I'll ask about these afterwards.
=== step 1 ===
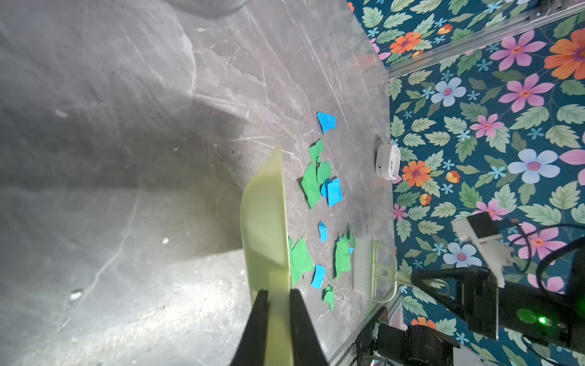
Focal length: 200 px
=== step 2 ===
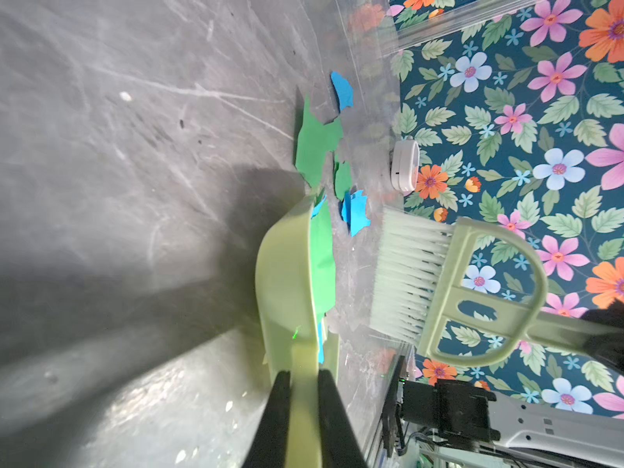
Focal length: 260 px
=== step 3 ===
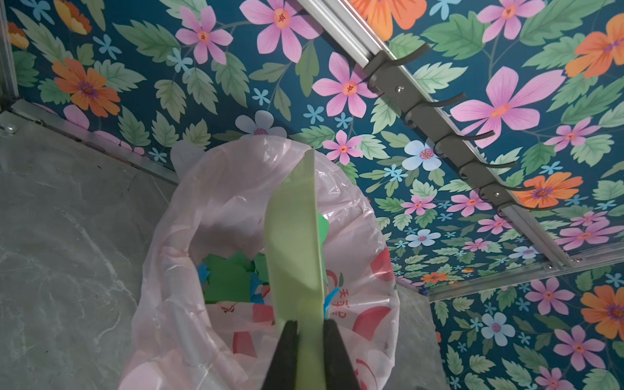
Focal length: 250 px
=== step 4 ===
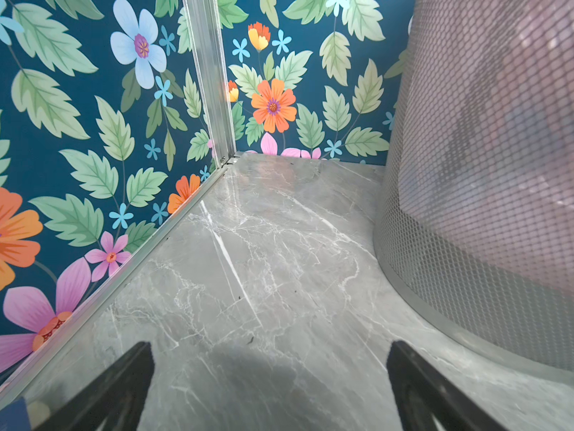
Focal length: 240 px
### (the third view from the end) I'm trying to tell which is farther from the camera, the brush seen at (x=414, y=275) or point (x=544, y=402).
point (x=544, y=402)

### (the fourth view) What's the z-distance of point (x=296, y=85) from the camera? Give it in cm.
around 41.7 cm

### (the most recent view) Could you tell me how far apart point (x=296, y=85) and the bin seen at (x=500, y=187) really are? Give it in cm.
around 35.8 cm

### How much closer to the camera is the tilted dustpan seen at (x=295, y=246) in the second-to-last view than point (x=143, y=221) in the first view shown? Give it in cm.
5.6 cm

